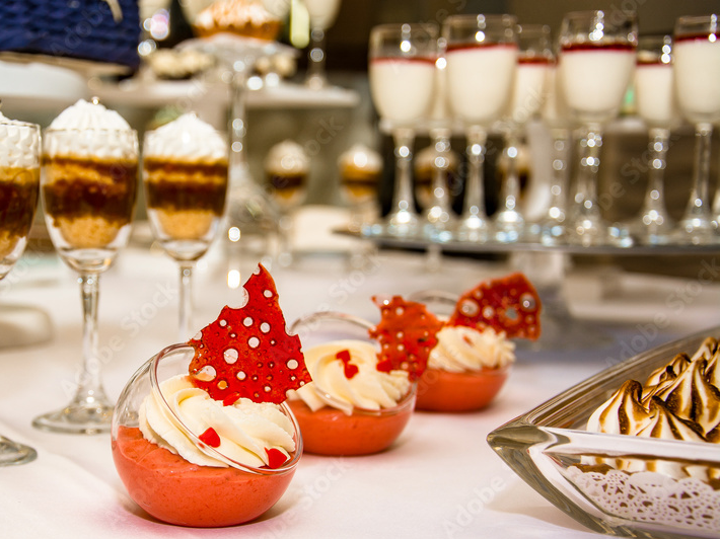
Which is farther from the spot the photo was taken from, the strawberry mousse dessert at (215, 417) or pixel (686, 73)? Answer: Pixel (686, 73)
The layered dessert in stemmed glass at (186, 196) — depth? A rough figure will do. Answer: Around 770 millimeters
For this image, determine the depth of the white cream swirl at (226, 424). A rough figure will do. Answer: Around 582 millimeters
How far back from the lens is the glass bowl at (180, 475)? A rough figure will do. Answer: Around 577 millimeters
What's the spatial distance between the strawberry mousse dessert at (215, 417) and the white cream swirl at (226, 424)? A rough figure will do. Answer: Around 5 millimeters
